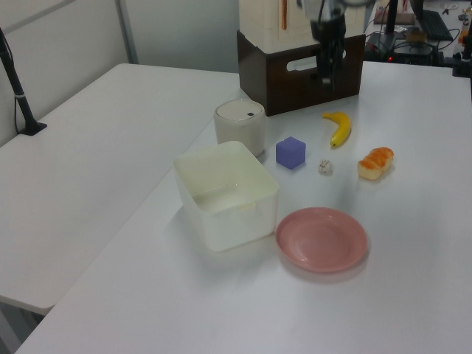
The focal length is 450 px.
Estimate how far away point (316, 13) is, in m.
0.947
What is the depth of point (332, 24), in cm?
96.2
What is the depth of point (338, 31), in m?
0.977
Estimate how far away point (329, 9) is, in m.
0.934
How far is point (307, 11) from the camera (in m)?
0.962
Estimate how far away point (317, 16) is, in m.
0.950
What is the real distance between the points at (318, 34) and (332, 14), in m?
0.057
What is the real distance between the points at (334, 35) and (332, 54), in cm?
5.0
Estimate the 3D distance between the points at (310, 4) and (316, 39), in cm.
8.4
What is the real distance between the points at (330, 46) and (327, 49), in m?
0.009
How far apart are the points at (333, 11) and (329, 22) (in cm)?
3.1
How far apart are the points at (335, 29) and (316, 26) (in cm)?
4.2
